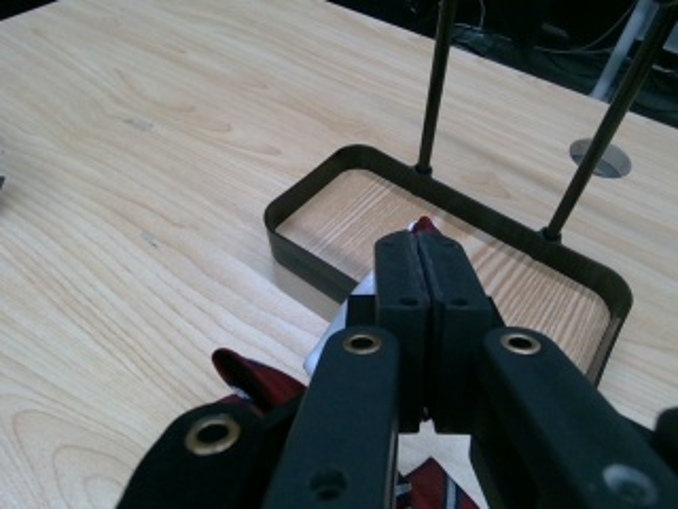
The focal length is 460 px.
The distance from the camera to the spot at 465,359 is 7.9 cm.
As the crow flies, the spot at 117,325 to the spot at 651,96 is 185.7 cm.
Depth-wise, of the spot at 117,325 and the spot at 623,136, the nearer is the spot at 117,325.
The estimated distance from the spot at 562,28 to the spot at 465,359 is 207.4 cm.
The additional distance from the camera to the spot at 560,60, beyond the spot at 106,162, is 131.6 cm.
